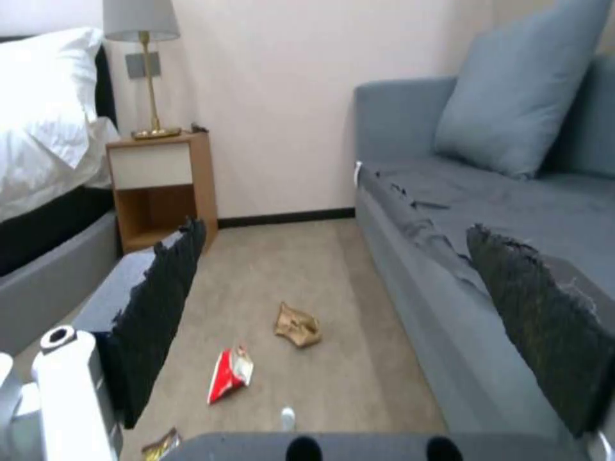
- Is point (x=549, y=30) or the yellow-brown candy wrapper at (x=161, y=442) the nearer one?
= yellow-brown candy wrapper at (x=161, y=442)
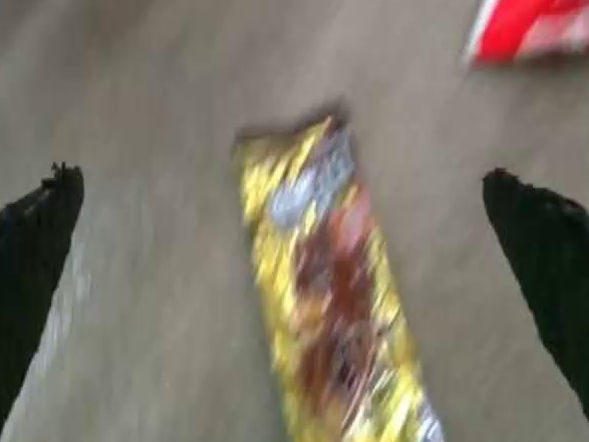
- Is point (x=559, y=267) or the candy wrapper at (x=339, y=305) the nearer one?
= point (x=559, y=267)
